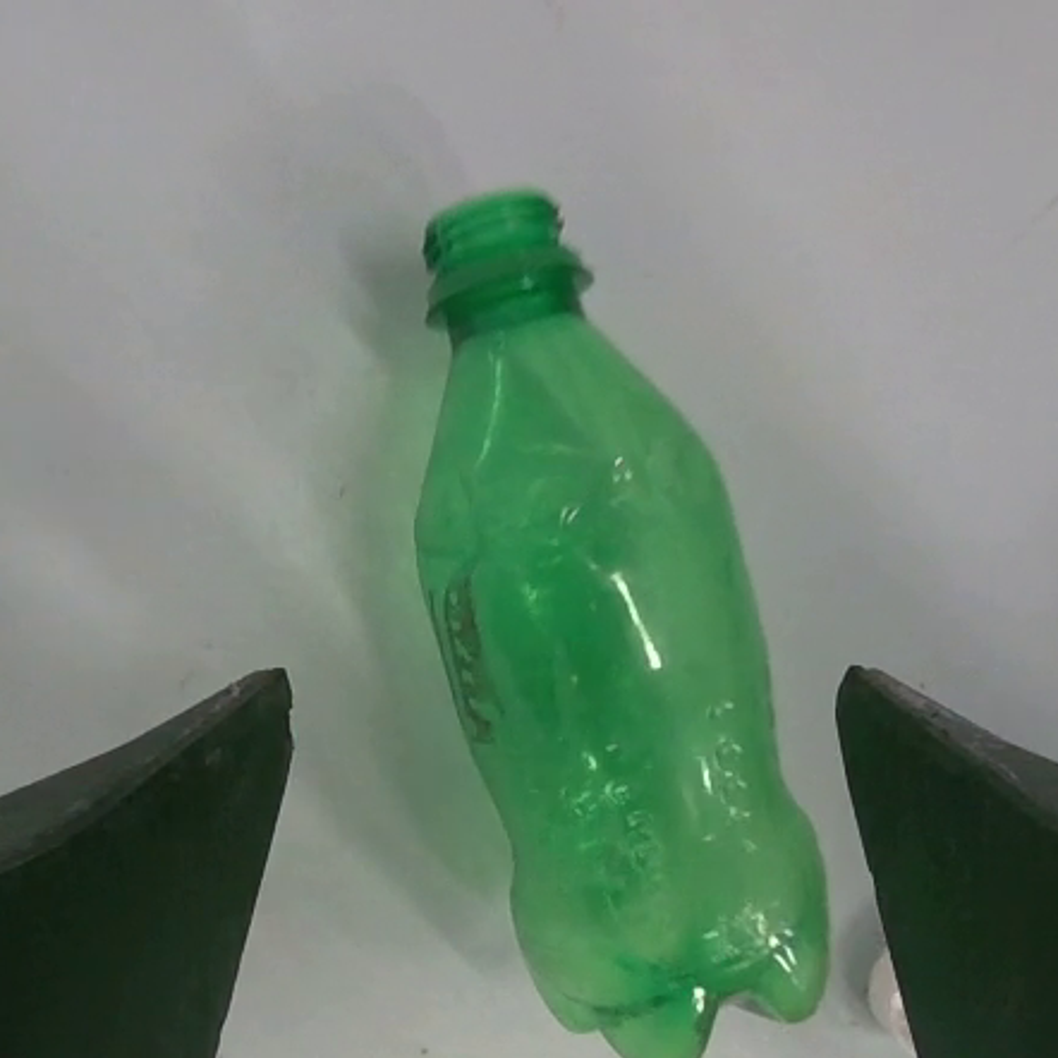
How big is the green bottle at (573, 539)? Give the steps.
Actual span: about 15.7 cm
Edges: (484, 197), (706, 1042)
Span in pixels = sqrt((706 - 484)^2 + (1042 - 197)^2) = 874 px
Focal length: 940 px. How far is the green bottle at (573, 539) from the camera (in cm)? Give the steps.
Distance = focal length * actual span / span in pixels = 940 * 15.7 / 874 = 16.9 cm
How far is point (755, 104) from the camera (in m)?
0.222
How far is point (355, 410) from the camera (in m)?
0.195
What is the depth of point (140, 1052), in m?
0.101
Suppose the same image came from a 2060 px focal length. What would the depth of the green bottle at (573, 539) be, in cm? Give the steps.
Distance = focal length * actual span / span in pixels = 2060 * 15.7 / 874 = 37.0 cm
